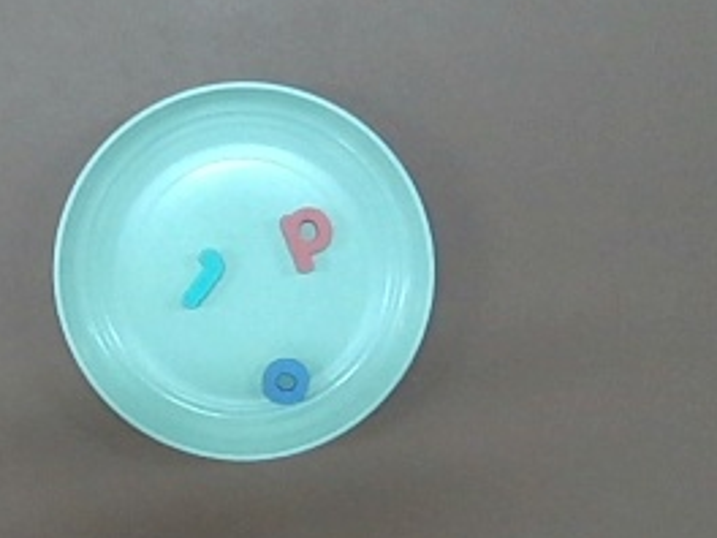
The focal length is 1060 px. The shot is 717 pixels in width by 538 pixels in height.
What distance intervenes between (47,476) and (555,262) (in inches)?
11.94

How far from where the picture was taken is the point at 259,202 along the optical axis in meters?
0.562

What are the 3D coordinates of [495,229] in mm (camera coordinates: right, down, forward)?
(72, -21, 586)

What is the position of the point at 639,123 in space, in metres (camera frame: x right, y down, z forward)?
(0.147, -0.077, 0.590)

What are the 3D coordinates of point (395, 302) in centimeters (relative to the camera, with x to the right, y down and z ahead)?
(1.8, 1.8, 56.7)

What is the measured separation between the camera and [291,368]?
0.568m

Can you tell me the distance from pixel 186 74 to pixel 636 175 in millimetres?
247

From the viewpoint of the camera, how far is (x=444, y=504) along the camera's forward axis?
0.598m

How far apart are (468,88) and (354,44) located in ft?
0.213

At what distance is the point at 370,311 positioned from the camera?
0.571 metres

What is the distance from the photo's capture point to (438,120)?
1.887 ft

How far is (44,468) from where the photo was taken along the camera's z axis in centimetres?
56.4

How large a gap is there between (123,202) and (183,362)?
0.302 feet

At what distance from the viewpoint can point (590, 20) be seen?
1.905 feet

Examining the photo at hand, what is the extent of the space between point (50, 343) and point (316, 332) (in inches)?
5.72

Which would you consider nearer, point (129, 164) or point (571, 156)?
point (129, 164)

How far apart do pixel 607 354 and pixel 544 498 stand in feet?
0.289

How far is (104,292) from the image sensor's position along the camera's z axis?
549 millimetres

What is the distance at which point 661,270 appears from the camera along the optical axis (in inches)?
23.64
